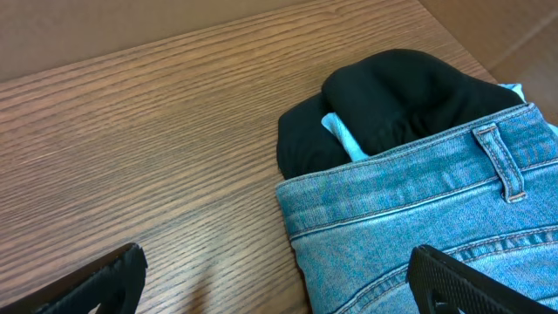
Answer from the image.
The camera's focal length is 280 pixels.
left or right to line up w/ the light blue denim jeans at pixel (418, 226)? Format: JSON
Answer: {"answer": "right"}
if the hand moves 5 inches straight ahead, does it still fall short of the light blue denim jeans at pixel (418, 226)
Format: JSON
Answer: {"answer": false}
